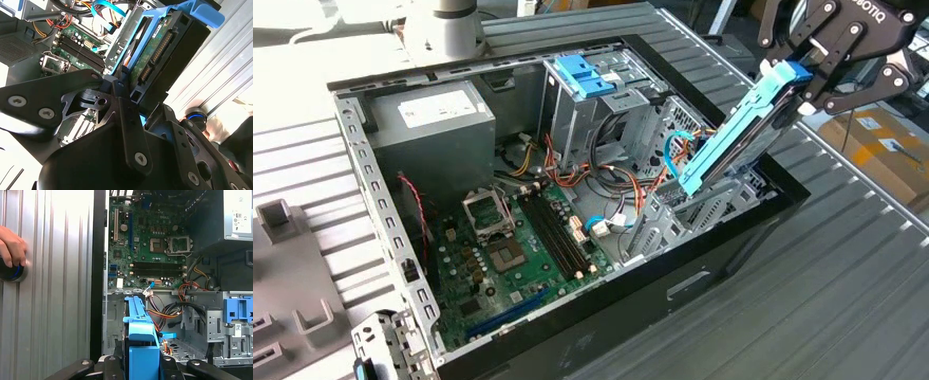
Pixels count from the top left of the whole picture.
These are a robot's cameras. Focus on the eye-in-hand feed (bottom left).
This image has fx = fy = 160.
Compute the depth of the round knob at (10, 271) in camera coordinates.
Its depth is about 36.8 centimetres.
From this vantage point, how far off is the spot at (103, 322)?
26.7 centimetres or so.
How far away does the spot at (38, 298) sit from the point where this was shot?
It's about 41.5 centimetres away.
What's the range from the camera to the spot at (171, 226)?
44.7 centimetres, roughly.
How long would a straight line from the spot at (235, 312) to the spot at (92, 260) be?
Just about 28.3 centimetres.
How far apart, point to point, are the spot at (21, 353) and the round knob at (10, 271)?
approx 21.2 centimetres
How far from the camera would you say the spot at (235, 312) is?
That's 29.5 centimetres.
Using depth, how far is the spot at (171, 226) from the spot at (38, 298)?
42.0 centimetres or so.
